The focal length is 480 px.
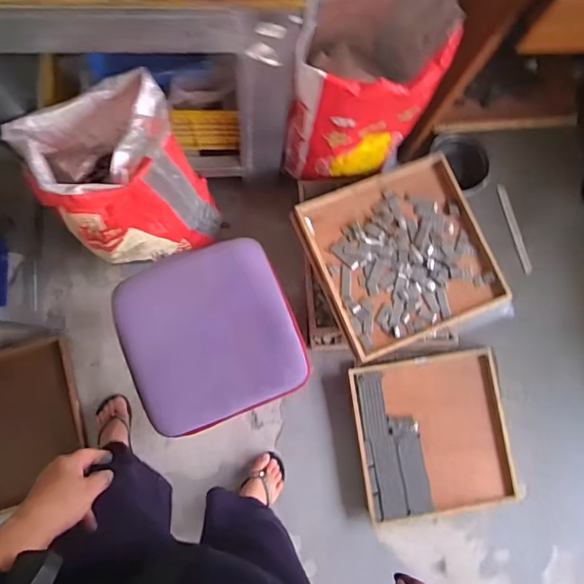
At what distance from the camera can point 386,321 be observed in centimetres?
114.4

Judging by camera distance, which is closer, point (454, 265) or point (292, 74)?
point (292, 74)

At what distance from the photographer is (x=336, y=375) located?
1349mm

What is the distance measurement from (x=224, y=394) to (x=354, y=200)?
1.959 feet

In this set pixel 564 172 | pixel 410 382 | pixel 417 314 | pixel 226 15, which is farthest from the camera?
pixel 564 172

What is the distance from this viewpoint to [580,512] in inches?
54.12

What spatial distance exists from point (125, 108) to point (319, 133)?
1.252 feet

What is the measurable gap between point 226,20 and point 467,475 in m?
1.233

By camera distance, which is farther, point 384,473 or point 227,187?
point 227,187

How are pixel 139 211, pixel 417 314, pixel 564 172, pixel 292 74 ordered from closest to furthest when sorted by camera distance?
pixel 292 74 → pixel 139 211 → pixel 417 314 → pixel 564 172

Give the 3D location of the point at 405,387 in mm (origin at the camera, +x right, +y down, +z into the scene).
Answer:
(315, 267, 1323)

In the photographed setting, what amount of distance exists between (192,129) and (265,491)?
3.002 ft

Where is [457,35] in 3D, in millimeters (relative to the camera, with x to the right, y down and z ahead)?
(267, -415, 770)

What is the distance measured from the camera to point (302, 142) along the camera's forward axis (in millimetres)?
1055

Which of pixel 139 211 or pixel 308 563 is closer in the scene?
pixel 139 211

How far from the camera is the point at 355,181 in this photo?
1220 mm

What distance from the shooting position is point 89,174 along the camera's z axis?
114.3 centimetres

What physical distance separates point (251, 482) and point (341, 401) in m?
0.325

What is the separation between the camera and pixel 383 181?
1201 millimetres

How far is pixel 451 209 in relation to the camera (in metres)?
1.206

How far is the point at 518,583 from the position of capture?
1310 mm

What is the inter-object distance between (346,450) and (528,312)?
2.737 feet

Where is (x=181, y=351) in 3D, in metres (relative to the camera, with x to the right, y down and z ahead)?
(-0.203, 0.108, 0.871)
